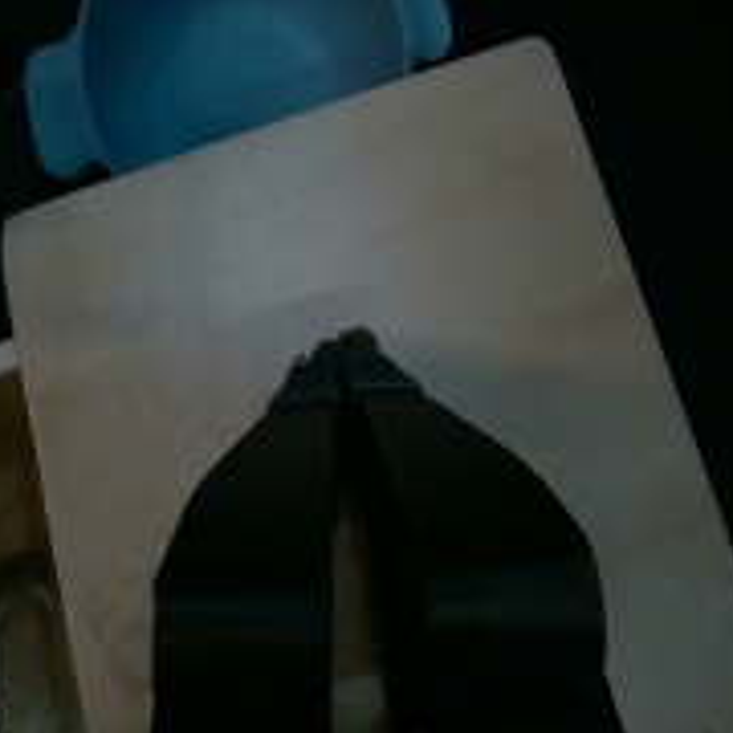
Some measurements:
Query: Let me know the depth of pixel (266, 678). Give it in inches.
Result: 2.8 in
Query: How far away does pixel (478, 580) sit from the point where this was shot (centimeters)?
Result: 7.4 cm
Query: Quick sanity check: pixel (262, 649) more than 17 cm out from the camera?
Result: No
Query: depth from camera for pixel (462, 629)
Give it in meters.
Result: 0.073 m
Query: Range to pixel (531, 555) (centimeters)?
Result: 7.6 cm
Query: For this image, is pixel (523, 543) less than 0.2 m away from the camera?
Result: Yes
